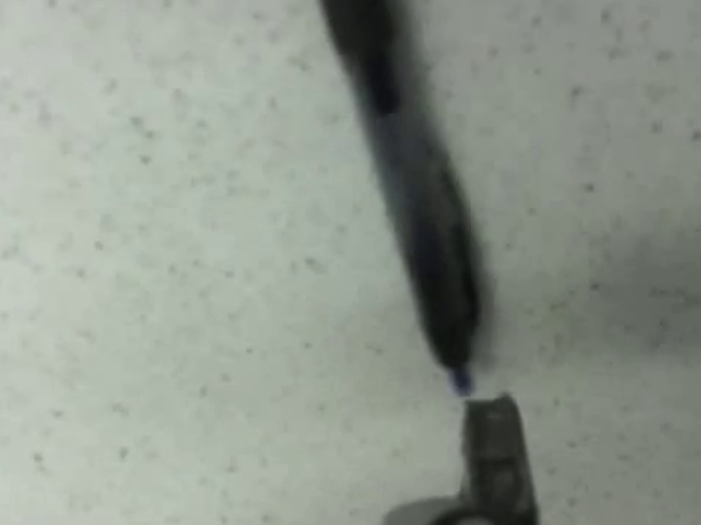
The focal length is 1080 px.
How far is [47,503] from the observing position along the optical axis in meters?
0.281

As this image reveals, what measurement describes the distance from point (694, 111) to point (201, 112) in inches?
3.66

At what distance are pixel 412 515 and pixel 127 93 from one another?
0.432 ft

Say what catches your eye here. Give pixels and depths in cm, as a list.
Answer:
- pen [384, 89]: 20.2 cm

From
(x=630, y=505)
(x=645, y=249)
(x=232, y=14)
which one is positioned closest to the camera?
(x=232, y=14)

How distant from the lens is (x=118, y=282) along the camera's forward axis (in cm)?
23.6

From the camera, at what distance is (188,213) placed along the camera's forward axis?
0.224 m

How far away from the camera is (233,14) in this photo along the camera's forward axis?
19.8cm

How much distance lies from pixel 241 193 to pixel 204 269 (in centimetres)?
2.1

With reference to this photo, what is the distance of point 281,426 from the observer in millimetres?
260

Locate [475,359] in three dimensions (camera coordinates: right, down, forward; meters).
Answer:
(0.029, 0.022, 0.243)

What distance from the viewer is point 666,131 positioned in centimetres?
20.5

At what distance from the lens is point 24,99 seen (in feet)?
0.693

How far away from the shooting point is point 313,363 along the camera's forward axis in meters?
0.247

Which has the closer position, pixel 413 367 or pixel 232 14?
pixel 232 14

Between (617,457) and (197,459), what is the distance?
0.341ft

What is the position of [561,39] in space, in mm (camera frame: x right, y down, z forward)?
(38, -40, 196)
